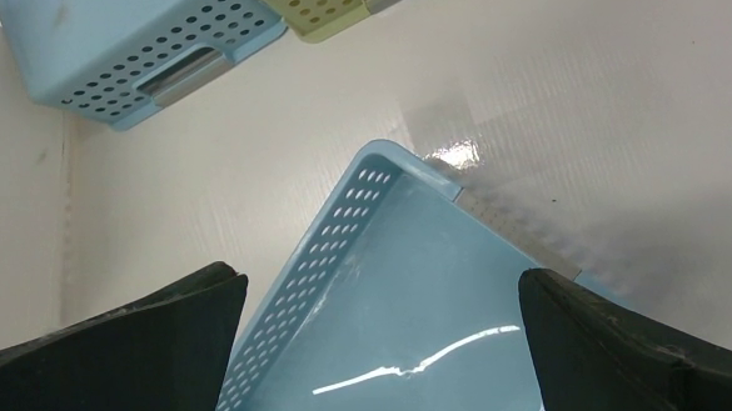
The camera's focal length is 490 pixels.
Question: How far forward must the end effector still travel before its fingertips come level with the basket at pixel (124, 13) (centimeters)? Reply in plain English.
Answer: Along where the gripper points, the separation between its tips and the basket at pixel (124, 13) is 24.7 centimeters.

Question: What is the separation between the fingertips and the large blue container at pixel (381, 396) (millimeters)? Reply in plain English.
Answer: The straight-line distance between the gripper tips and the large blue container at pixel (381, 396) is 273 millimeters.

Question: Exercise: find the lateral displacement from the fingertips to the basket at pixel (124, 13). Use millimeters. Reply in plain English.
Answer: The left/right gap between the gripper fingers and the basket at pixel (124, 13) measures 185 millimeters left.

